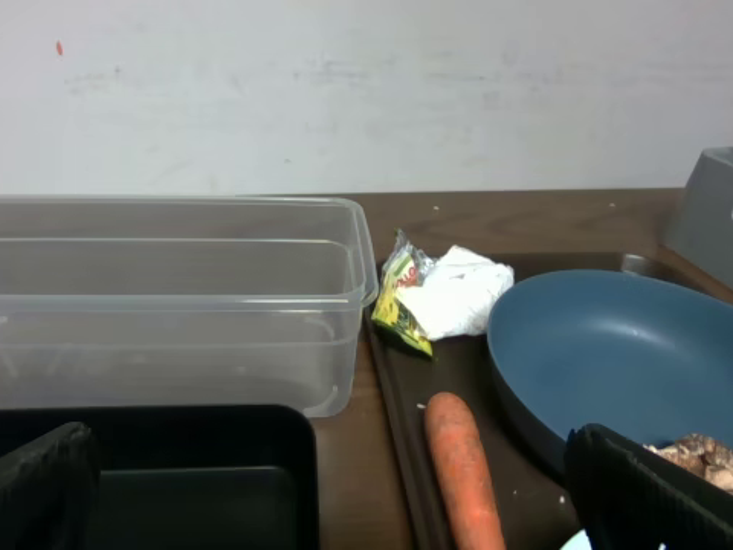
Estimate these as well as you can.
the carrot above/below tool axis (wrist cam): 0.13 metres down
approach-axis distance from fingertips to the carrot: 0.12 metres
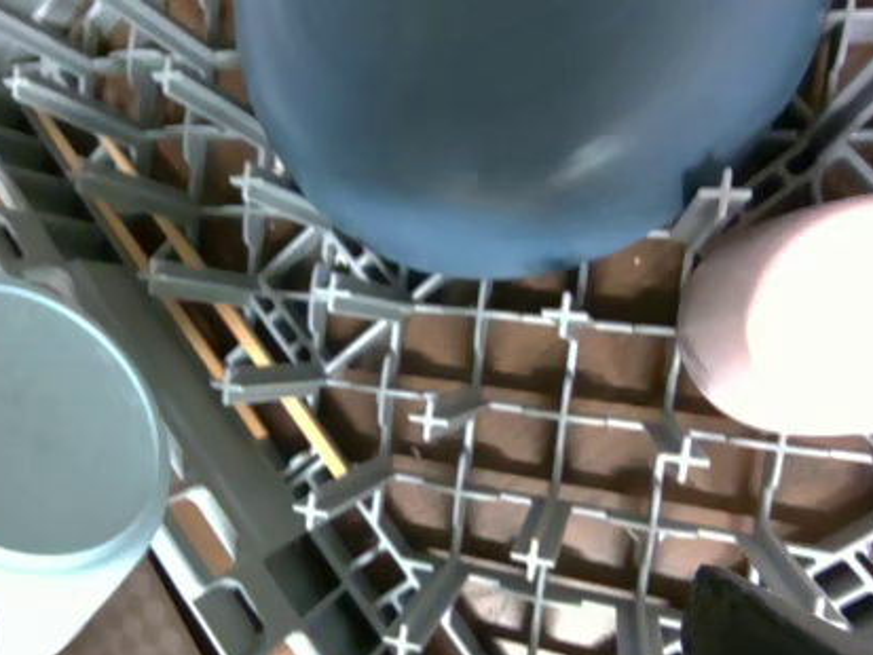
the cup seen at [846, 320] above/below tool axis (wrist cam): 0.02 metres up
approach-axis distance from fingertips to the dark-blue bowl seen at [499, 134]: 0.14 metres
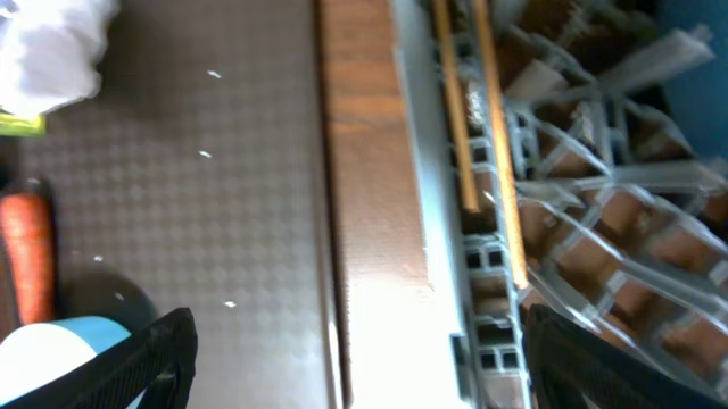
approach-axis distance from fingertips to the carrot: 0.20 metres
